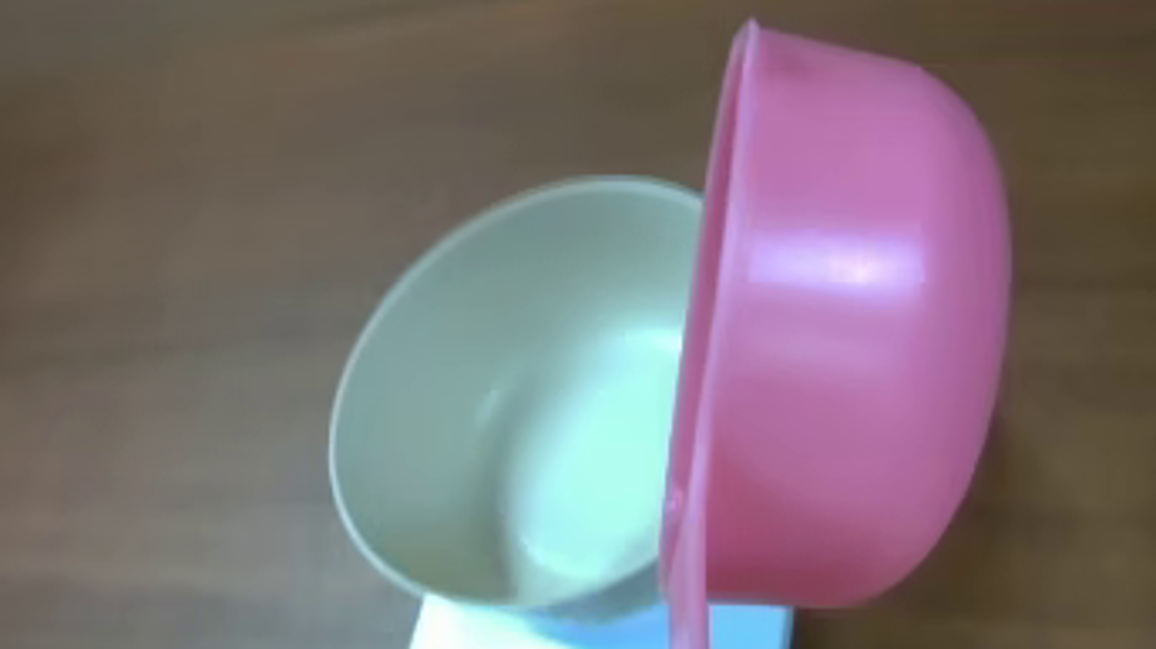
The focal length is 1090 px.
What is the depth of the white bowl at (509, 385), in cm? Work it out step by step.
Actual span ≈ 15.4 cm
Opposite edges: (484, 604), (529, 193)
Span in pixels = √((529 - 484)² + (604 - 193)²) = 413 px
Depth = focal length · actual span / span in pixels = 1090 · 15.4 / 413 = 40.6 cm
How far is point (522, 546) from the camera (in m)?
0.422
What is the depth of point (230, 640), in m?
0.496
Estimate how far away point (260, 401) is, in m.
0.561
